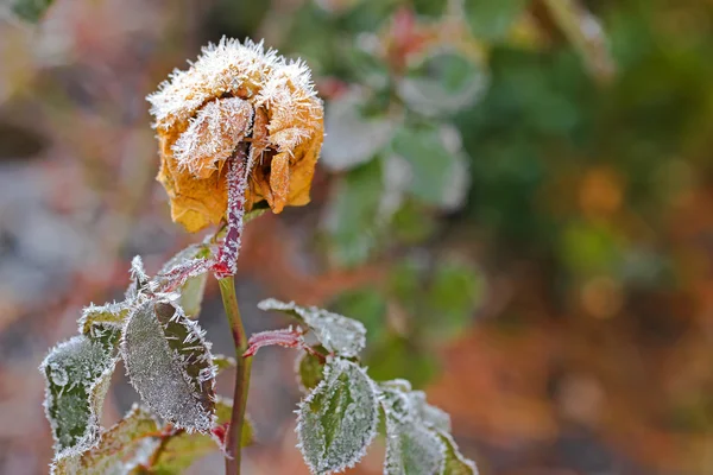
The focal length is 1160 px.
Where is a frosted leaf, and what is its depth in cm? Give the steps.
Pixel: (170, 365)
Endpoints: (143, 303), (201, 431)
Size in the image = √((201 − 143)² + (431 − 303)²) = 141 px
Real size ≈ 3.7 cm
Depth = focal length × real size ÷ size in the image = 1160 × 3.7 ÷ 141 = 30.4 cm
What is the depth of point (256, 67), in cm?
32.4
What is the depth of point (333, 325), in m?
0.35
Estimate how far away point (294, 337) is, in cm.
35.0
